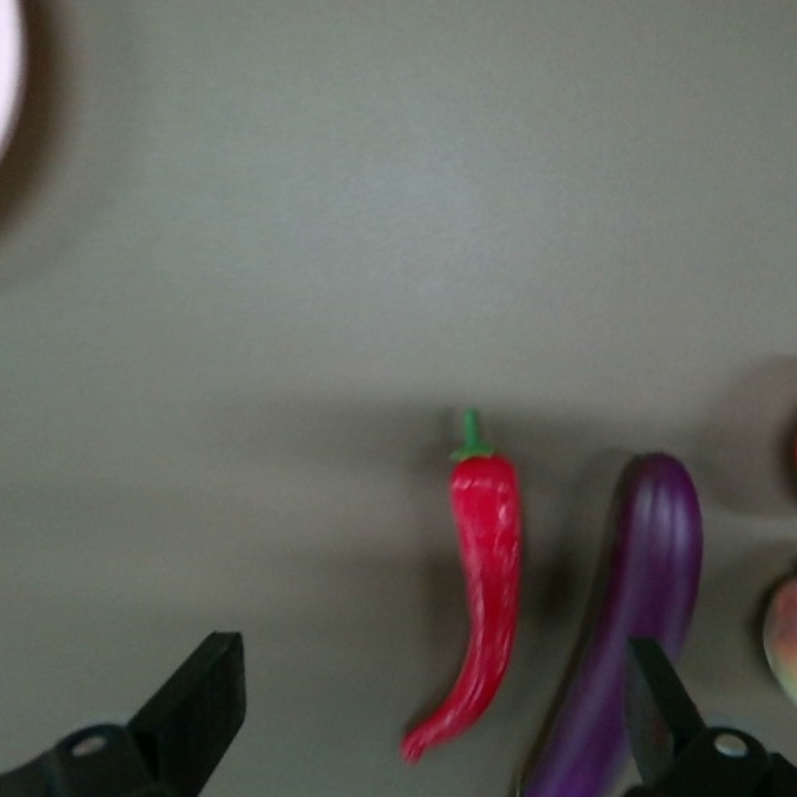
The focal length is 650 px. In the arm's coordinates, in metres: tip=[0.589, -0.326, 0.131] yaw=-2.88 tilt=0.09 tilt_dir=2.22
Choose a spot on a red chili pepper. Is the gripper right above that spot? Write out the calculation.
Red chili pepper: pixel (484, 488)
Where the gripper would land: (444, 488)
Error right in the picture ≈ 0.018 m
Error up in the picture ≈ 0.006 m
Picture right, in the arm's axes = (cos(yaw), sin(yaw)) = (cos(-2.88), sin(-2.88)) = (-0.966, -0.259)
Picture up, in the arm's axes = (-sin(yaw), cos(yaw)) = (0.259, -0.966)
Move = error right × picture right + error up × picture up = 0.018 × (-0.966, -0.259) + 0.006 × (0.259, -0.966) = (-0.016, -0.010) m
Target = tip + move = (0.589, -0.326) + (-0.016, -0.010) = (0.573, -0.336) m
Length of the move = √((-0.016)² + (-0.010)²) = 0.019 m
Lined up (within 0.02 m)? 0.019 < 0.02, so yes
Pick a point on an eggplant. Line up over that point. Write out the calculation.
Eggplant: pixel (650, 573)
Where the gripper would land: (444, 488)
Error right in the picture ≈ 0.087 m
Error up in the picture ≈ -0.028 m
Picture right, in the arm's axes = (cos(yaw), sin(yaw)) = (cos(-2.88), sin(-2.88)) = (-0.966, -0.259)
Picture up, in the arm's axes = (-sin(yaw), cos(yaw)) = (0.259, -0.966)
Move = error right × picture right + error up × picture up = 0.087 × (-0.966, -0.259) + (-0.028) × (0.259, -0.966) = (-0.091, 0.005) m
Target = tip + move = (0.589, -0.326) + (-0.091, 0.005) = (0.498, -0.321) m
Length of the move = √((-0.091)² + 0.005²) = 0.091 m
Lined up before moving (within 0.02 m)? 0.091 ≥ 0.02, so no
